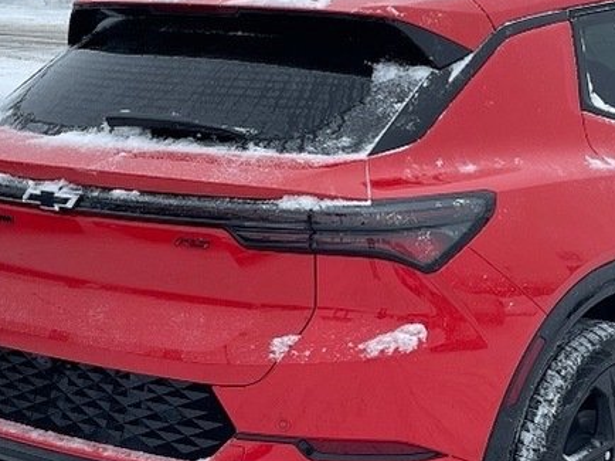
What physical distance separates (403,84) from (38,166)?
0.87m

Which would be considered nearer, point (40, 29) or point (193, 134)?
point (193, 134)

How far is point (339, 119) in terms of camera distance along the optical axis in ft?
11.3

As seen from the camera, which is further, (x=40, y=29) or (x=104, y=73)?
(x=40, y=29)

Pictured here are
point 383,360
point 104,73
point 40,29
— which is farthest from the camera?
point 40,29

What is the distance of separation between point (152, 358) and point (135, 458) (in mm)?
244

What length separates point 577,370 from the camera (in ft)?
11.7

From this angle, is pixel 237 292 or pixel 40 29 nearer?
pixel 237 292

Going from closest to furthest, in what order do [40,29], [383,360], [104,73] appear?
[383,360] < [104,73] < [40,29]

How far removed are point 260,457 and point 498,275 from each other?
25.5 inches

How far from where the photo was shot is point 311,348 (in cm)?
326

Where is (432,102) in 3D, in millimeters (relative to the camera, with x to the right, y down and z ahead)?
(285, -290, 3482)

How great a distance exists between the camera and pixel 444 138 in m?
3.43

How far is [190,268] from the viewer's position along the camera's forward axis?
11.0 feet

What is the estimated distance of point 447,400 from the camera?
3324 mm

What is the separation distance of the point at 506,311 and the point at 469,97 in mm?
516

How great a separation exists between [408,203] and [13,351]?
1.07m

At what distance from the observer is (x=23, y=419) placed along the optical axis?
3.73m

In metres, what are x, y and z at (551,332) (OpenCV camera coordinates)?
(0.56, 0.23, 3.49)

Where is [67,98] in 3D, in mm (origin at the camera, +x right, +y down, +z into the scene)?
(-610, -336, 3953)

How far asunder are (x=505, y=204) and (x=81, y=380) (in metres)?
1.05

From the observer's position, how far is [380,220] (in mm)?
3230

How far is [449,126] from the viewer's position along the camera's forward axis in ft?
11.4
